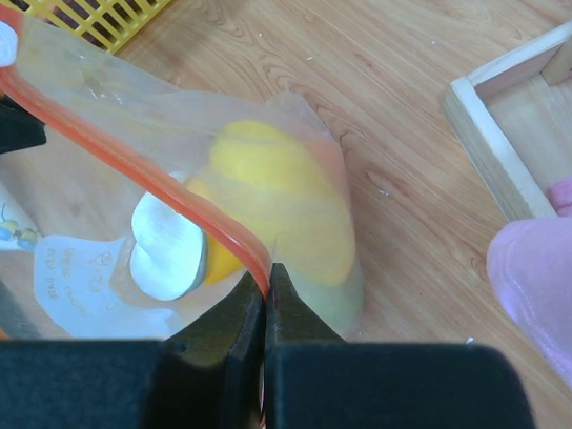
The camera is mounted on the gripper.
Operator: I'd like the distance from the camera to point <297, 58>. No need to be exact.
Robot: Judging by eye, point <297, 58> is 434 mm from the camera.
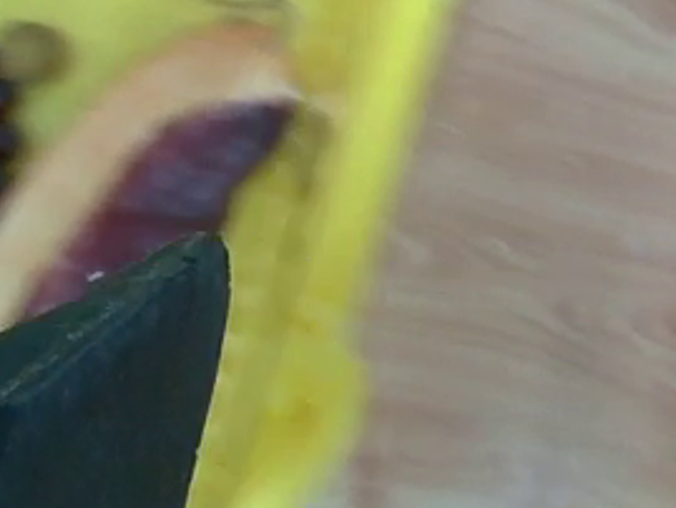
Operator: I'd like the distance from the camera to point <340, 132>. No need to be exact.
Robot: Judging by eye, point <340, 132> is 214 mm from the camera.
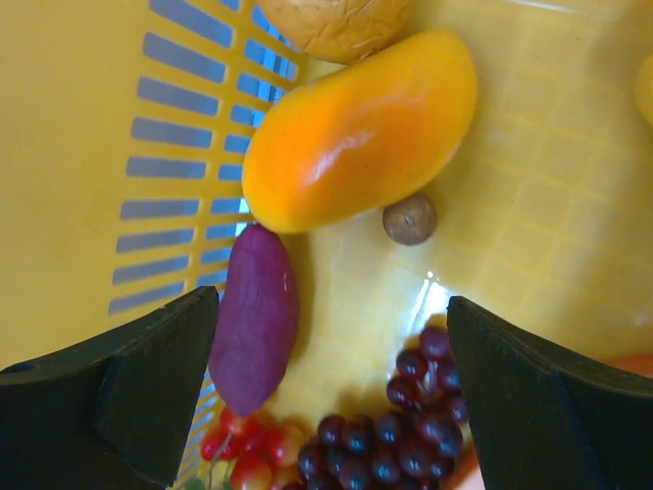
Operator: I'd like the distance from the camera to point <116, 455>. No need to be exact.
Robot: Judging by eye, point <116, 455> is 81 mm from the camera.
